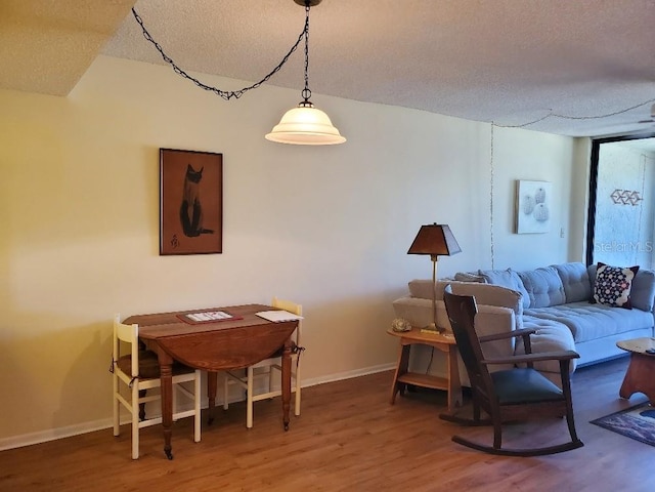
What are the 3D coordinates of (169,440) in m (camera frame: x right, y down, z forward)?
(-0.84, 1.04, 2.74)

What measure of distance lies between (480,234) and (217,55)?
3117 mm

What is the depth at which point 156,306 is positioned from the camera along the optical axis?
3275mm

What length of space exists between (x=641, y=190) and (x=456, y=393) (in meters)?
3.79

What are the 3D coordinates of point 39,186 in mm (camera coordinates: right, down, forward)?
(-1623, -337, 2885)

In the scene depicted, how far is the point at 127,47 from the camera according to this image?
290cm

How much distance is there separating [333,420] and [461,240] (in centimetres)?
233

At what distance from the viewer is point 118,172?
10.2ft

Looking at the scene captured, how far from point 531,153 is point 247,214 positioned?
3.37 metres

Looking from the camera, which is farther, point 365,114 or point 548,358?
point 365,114

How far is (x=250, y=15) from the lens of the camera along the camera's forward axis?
243 cm

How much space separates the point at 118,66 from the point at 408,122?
239cm

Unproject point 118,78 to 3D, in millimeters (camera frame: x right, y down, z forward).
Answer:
(-1261, -1008, 3086)

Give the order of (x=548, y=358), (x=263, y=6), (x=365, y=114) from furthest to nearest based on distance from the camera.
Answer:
(x=365, y=114) → (x=548, y=358) → (x=263, y=6)

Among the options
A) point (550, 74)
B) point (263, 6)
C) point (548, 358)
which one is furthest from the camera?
point (550, 74)

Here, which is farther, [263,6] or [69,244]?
[69,244]

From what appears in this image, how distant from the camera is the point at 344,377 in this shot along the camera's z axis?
413 cm

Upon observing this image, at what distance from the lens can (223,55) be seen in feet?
9.89

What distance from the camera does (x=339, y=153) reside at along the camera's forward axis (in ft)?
13.3

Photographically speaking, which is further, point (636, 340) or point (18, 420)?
point (636, 340)

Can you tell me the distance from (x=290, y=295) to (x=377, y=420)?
1.10 metres

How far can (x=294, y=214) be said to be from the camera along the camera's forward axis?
382cm

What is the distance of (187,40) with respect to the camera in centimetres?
276
